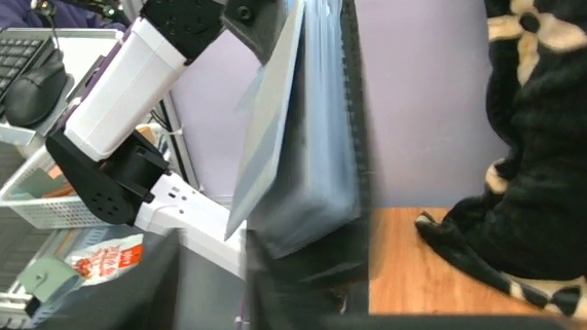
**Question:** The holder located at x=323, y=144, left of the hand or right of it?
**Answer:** Pretty sure it's right.

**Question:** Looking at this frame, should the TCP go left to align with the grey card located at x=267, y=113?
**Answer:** Nope.

